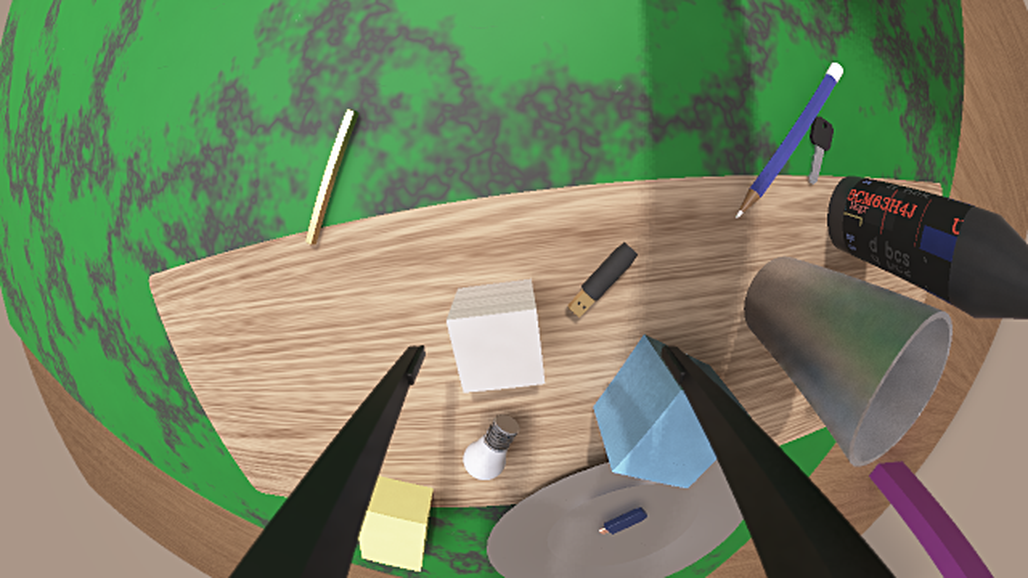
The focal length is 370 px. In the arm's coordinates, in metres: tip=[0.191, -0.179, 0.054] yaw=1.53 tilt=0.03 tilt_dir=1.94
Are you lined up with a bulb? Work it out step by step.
Bulb: pixel (492, 448)
Going straight down, the gripper lands at: (533, 283)
Error right in the image ≈ -0.022 m
Error up in the image ≈ -0.096 m
Image right, in the arm's axes = (cos(yaw), sin(yaw)) = (cos(1.53), sin(1.53)) = (0.041, 0.999)
Image up, in the arm's axes = (-sin(yaw), cos(yaw)) = (-0.999, 0.041)
Move = error right · image right + error up · image up = -0.022 · (0.041, 0.999) + (-0.096) · (-0.999, 0.041) = (0.095, -0.026) m
New position = tip + move = (0.191, -0.179) + (0.095, -0.026) = (0.286, -0.205) m
Length of the move = √(0.095² + (-0.026)²) = 0.098 m
Lined up (within 0.02 m)? 0.098 ≥ 0.02, so no
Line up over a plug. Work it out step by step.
Plug: pixel (603, 278)
Going straight down, the gripper lands at: (533, 283)
Error right in the image ≈ 0.034 m
Error up in the image ≈ 0.006 m
Image right, in the arm's axes = (cos(yaw), sin(yaw)) = (cos(1.53), sin(1.53)) = (0.041, 0.999)
Image up, in the arm's axes = (-sin(yaw), cos(yaw)) = (-0.999, 0.041)
Move = error right · image right + error up · image up = 0.034 · (0.041, 0.999) + 0.006 · (-0.999, 0.041) = (-0.005, 0.034) m
New position = tip + move = (0.191, -0.179) + (-0.005, 0.034) = (0.186, -0.145) m
Length of the move = √((-0.005)² + 0.034²) = 0.034 m
Already lined up (within 0.02 m)? 0.034 ≥ 0.02, so no
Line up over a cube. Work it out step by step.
Cube: pixel (497, 336)
Going straight down, the gripper lands at: (533, 283)
Error right in the image ≈ -0.018 m
Error up in the image ≈ -0.011 m
Image right, in the arm's axes = (cos(yaw), sin(yaw)) = (cos(1.53), sin(1.53)) = (0.041, 0.999)
Image up, in the arm's axes = (-sin(yaw), cos(yaw)) = (-0.999, 0.041)
Move = error right · image right + error up · image up = -0.018 · (0.041, 0.999) + (-0.011) · (-0.999, 0.041) = (0.010, -0.018) m
New position = tip + move = (0.191, -0.179) + (0.010, -0.018) = (0.201, -0.197) m
Length of the move = √(0.010² + (-0.018)²) = 0.021 m
Already lined up (within 0.02 m)? 0.021 ≥ 0.02, so no
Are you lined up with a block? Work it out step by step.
Block: pixel (654, 421)
Going straight down, the gripper lands at: (533, 283)
Error right in the image ≈ 0.056 m
Error up in the image ≈ -0.049 m
Image right, in the arm's axes = (cos(yaw), sin(yaw)) = (cos(1.53), sin(1.53)) = (0.041, 0.999)
Image up, in the arm's axes = (-sin(yaw), cos(yaw)) = (-0.999, 0.041)
Move = error right · image right + error up · image up = 0.056 · (0.041, 0.999) + (-0.049) · (-0.999, 0.041) = (0.051, 0.054) m
New position = tip + move = (0.191, -0.179) + (0.051, 0.054) = (0.242, -0.125) m
Length of the move = √(0.051² + 0.054²) = 0.074 m
Lined up (within 0.02 m)? 0.074 ≥ 0.02, so no
